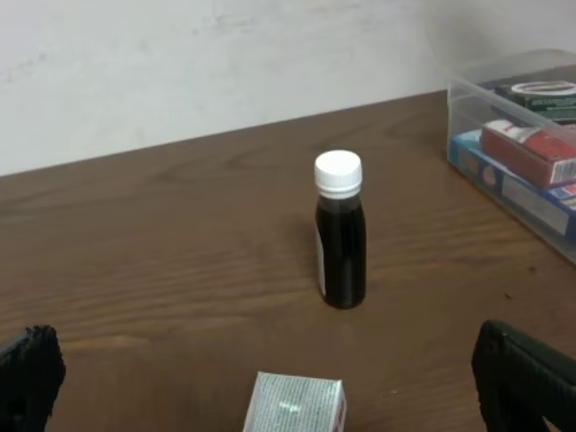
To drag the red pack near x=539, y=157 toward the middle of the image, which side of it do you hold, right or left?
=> left
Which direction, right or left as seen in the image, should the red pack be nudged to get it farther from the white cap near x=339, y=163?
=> right
